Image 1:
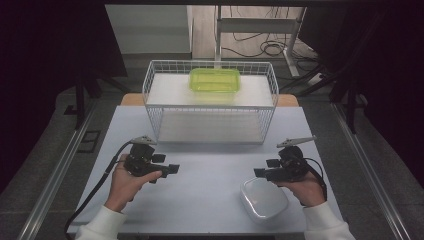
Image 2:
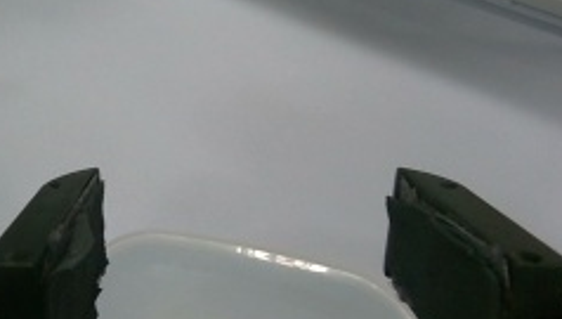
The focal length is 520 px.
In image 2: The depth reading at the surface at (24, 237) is 7 cm.
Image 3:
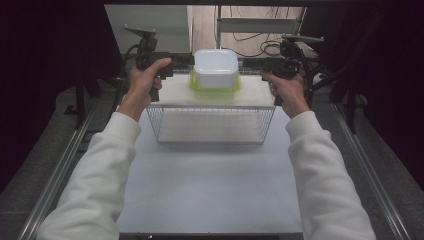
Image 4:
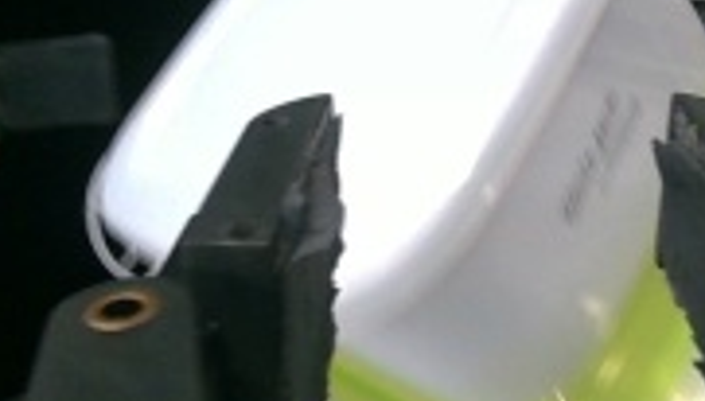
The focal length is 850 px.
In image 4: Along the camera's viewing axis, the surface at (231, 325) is 8 cm out.
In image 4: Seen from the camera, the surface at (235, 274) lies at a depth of 8 cm.
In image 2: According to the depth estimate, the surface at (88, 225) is 9 cm from the camera.
